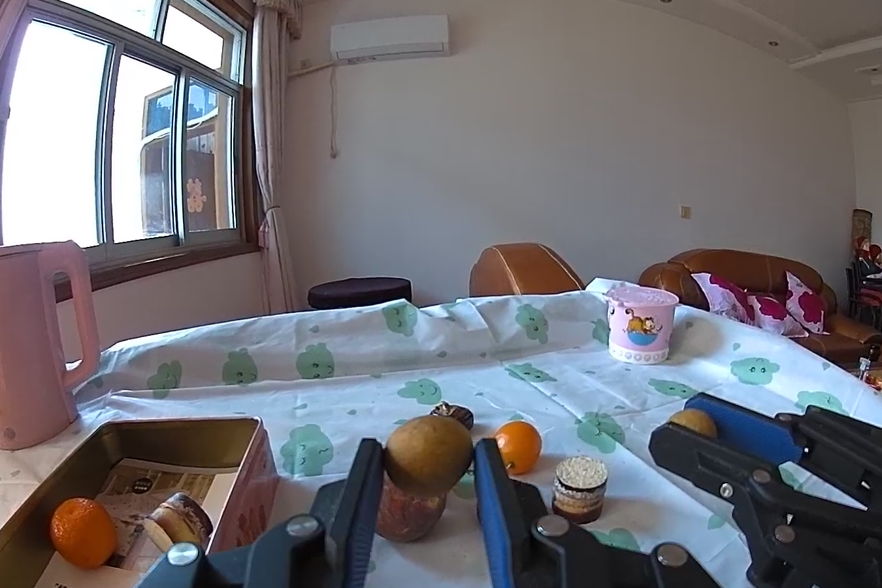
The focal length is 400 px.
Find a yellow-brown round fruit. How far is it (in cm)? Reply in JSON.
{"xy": [430, 449], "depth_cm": 11.3}
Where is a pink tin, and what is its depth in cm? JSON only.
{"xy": [640, 311], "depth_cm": 43.7}
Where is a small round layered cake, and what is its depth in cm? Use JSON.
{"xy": [179, 520], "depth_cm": 17.2}
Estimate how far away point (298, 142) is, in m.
2.348
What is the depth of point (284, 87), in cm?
211.7
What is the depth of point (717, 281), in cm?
195.9
